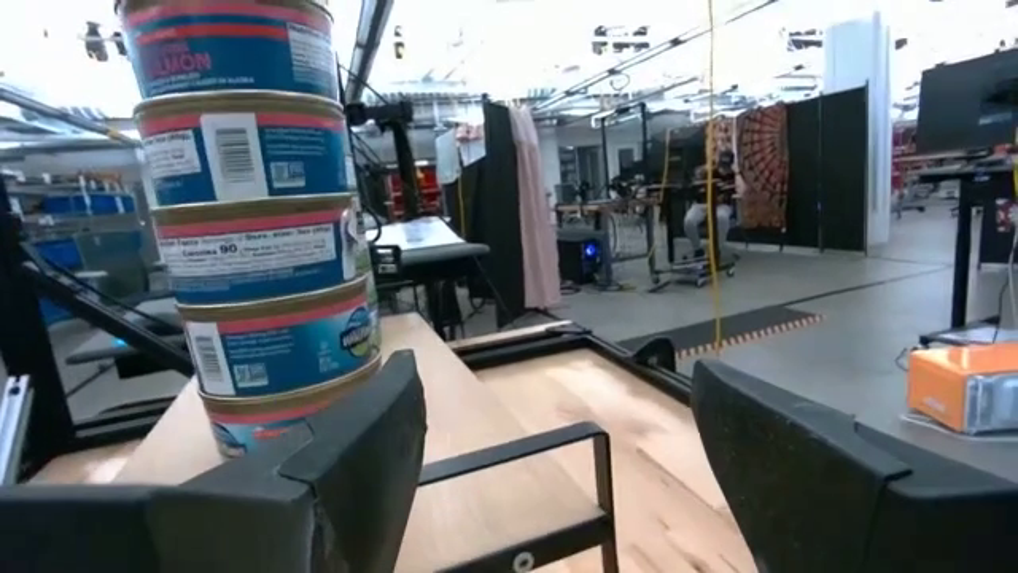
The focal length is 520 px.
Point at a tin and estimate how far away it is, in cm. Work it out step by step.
Pixel: (242, 145)
Edge pixels: (237, 91), (246, 199)
Size in the image = √((246 - 237)² + (199 - 91)²) = 108 px
Physical size ≈ 4.1 cm
Depth = focal length · physical size / size in the image = 520 · 4.1 / 108 = 19.7 cm
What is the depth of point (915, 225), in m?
6.269
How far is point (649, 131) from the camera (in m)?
5.646
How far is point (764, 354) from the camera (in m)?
3.072
